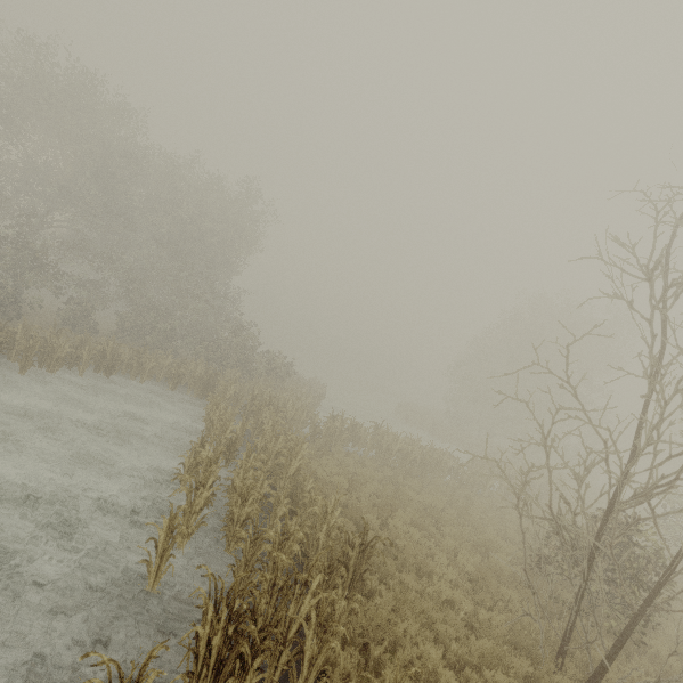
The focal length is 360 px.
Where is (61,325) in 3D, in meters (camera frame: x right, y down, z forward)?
(-18.14, -0.98, 23.29)

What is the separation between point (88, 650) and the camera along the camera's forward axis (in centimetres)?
479

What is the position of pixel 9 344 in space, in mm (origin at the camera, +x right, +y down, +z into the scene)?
(-13880, 176, 15002)

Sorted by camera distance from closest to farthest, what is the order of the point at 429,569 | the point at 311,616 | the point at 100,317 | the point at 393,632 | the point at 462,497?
the point at 311,616 → the point at 393,632 → the point at 429,569 → the point at 462,497 → the point at 100,317

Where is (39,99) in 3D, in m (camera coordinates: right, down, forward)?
(-18.78, -14.95, 22.71)

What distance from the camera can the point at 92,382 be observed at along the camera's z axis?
648 inches

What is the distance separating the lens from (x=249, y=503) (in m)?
7.71

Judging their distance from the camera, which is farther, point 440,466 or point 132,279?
point 132,279

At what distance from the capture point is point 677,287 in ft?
25.3

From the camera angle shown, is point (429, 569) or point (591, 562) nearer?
point (591, 562)

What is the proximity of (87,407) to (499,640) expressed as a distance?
1446cm

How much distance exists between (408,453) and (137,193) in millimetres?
26371

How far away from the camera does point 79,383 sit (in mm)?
15674

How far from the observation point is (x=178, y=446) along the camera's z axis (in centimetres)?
1262

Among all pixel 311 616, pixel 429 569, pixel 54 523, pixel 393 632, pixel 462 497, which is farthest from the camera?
pixel 462 497

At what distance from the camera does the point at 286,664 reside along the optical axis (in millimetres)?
4935

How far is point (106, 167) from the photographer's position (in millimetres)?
24746

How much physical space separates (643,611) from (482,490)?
13.2 meters

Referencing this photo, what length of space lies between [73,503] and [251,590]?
5.61 metres

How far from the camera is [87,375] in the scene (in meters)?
17.2

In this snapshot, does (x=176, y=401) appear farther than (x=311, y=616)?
Yes

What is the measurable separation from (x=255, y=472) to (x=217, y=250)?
883 inches

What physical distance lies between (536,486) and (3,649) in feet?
85.3
